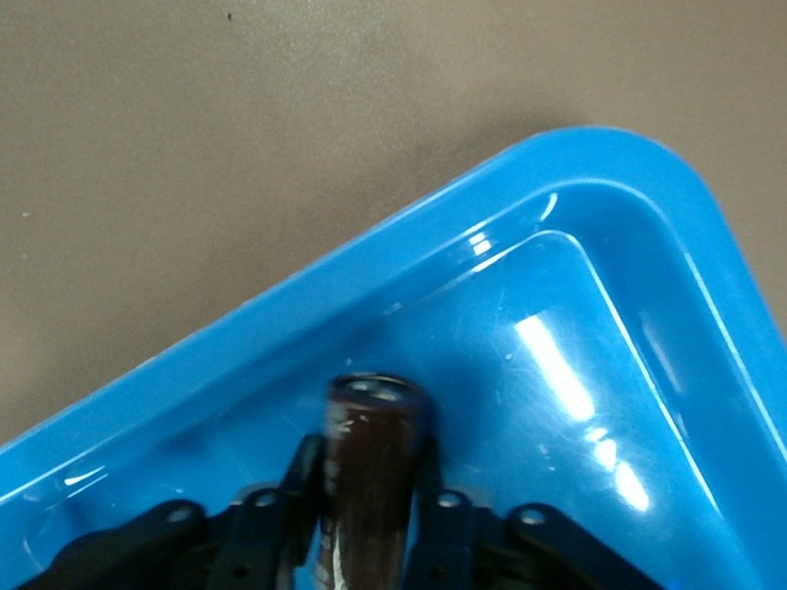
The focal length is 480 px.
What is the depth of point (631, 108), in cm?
13.8
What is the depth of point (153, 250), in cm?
15.0
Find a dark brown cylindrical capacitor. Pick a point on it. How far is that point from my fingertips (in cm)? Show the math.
Where the fingertips would meet: pixel (367, 480), depth ~ 16.4 cm
Dark brown cylindrical capacitor: pixel (369, 475), depth ~ 12.5 cm
Forward = object depth - fingertip depth = 12.5 - 16.4 = -3.9 cm
Right of the fingertips ~ 0.3 cm
Down from the fingertips ~ -1.6 cm
Distance = sqrt(forward**2 + right**2 + down**2) = sqrt((-3.9)**2 + 0.3**2 + (-1.6)**2) = 4.2 cm
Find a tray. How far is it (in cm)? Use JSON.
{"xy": [369, 272], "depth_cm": 11.5}
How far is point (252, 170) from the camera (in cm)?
14.5
